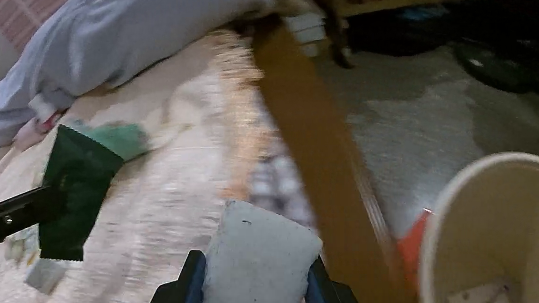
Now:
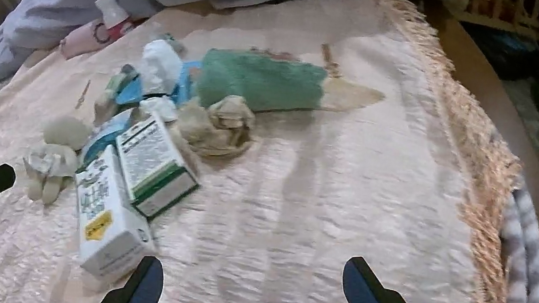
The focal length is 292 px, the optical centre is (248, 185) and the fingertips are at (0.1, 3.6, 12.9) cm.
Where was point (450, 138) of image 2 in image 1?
[226, 137]
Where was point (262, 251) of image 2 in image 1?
[110, 251]
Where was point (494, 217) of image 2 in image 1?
[243, 185]
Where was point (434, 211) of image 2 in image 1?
[199, 197]
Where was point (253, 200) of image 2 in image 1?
[109, 222]
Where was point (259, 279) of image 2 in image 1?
[107, 267]
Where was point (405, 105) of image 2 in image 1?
[204, 125]
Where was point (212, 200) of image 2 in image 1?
[95, 229]
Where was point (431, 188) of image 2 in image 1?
[202, 180]
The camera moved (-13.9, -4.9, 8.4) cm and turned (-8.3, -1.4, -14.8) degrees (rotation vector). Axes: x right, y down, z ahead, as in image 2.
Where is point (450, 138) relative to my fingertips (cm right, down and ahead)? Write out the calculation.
Same point in image 1: (226, 137)
Lens distortion: too large to triangulate
Depth ≈ 16.8 cm
Right of the camera ≈ 14.3 cm
Down from the camera ≈ -3.3 cm
From the fingertips = (right, down, depth) - fingertips = (14.3, -3.3, 16.8) - (0.1, 3.6, 12.9) = (14.2, -6.9, 3.9) cm
Between the fingers? no
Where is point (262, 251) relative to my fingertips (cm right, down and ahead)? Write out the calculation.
Same point in image 1: (110, 251)
Lens distortion: too large to triangulate
Depth ≈ 16.8 cm
Right of the camera = (x - centre x) · depth / focal length = (262 - 248) · 16.8 / 292 = 0.8 cm
Down from the camera = (y - centre y) · depth / focal length = (251 - 185) · 16.8 / 292 = 3.8 cm
From the fingertips = (right, down, depth) - fingertips = (0.8, 3.8, 16.8) - (0.1, 3.6, 12.9) = (0.7, 0.2, 3.9) cm
Between the fingers? no
